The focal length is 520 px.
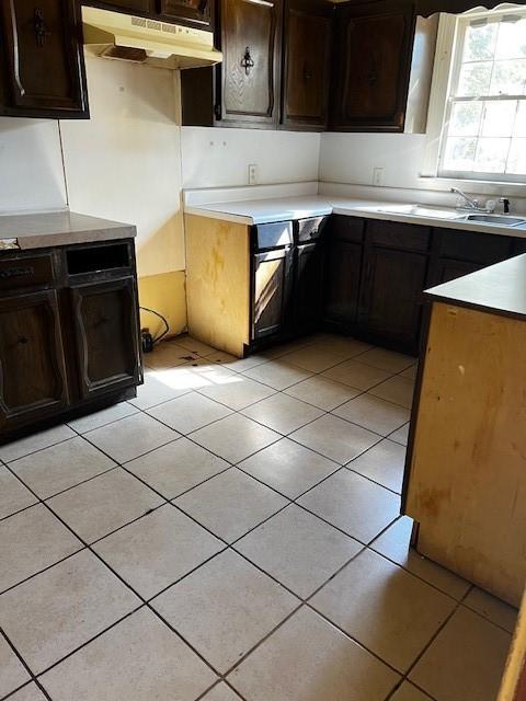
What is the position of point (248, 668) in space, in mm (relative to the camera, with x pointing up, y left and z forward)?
(-825, 38, 1354)

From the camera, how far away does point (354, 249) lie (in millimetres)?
3400

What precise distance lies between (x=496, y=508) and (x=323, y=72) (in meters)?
3.02

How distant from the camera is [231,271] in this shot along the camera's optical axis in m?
3.14

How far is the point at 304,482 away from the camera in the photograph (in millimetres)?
2113

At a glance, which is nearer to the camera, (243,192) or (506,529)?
(506,529)

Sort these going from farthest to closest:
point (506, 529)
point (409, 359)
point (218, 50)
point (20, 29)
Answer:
1. point (409, 359)
2. point (218, 50)
3. point (20, 29)
4. point (506, 529)

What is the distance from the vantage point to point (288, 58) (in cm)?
320

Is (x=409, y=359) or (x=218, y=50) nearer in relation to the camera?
(x=218, y=50)

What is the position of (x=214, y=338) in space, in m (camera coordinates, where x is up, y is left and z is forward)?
(0.08, 0.32, 3.46)

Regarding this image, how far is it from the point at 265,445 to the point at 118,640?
3.56 feet

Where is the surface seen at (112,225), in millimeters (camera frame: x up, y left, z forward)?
(570, 684, 2373)

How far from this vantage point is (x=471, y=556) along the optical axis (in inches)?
64.0

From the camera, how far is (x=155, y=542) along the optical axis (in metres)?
1.77

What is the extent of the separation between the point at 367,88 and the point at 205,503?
281 cm

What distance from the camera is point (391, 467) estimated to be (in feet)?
7.30

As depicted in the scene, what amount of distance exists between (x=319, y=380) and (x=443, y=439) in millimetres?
1445

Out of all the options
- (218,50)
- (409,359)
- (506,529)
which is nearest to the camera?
(506,529)

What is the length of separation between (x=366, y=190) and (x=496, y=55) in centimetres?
113

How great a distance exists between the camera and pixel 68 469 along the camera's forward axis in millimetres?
2152

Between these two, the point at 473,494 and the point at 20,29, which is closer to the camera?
the point at 473,494

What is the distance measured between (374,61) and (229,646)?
3.33 metres

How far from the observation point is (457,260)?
9.70 feet
